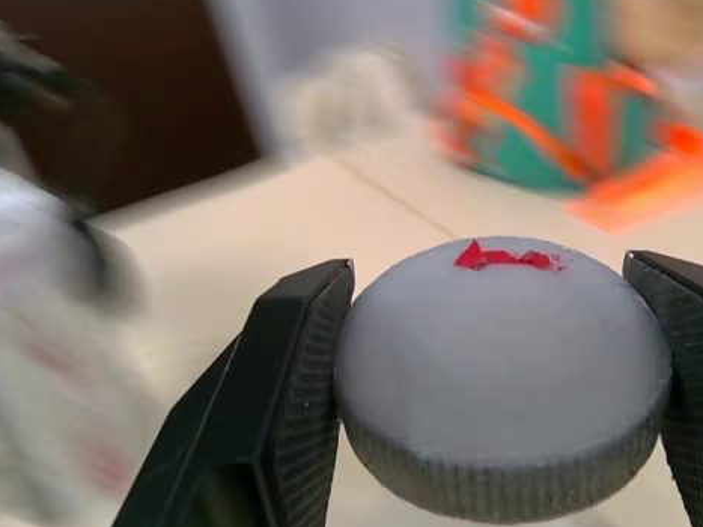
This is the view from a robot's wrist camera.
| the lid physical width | 4.4 cm. |
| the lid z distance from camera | 7.5 cm. |
